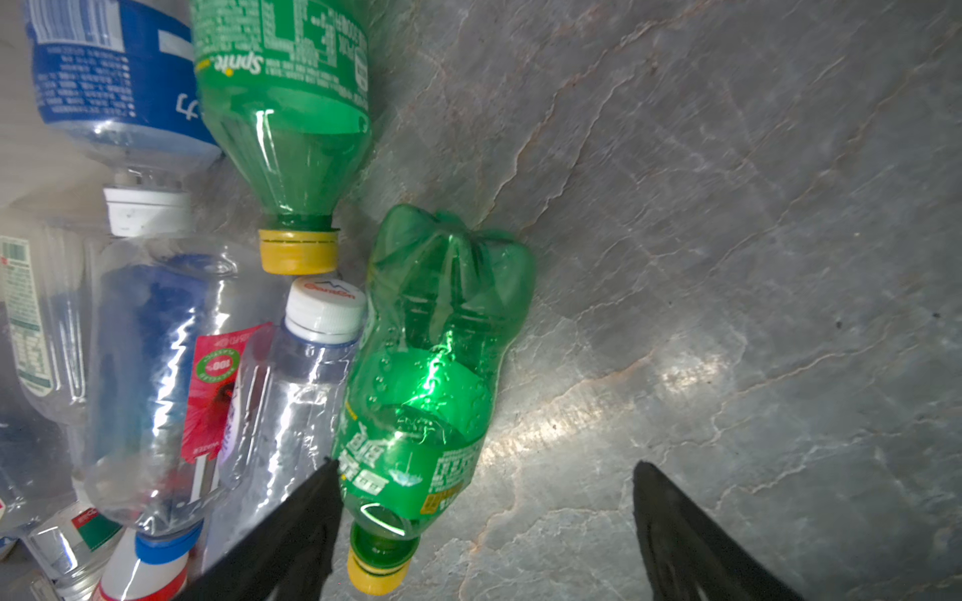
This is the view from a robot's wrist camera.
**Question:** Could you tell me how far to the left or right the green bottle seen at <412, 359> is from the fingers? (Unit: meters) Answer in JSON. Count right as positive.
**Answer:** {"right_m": -0.024}

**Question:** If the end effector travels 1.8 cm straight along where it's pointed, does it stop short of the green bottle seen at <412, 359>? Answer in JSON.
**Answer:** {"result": true}

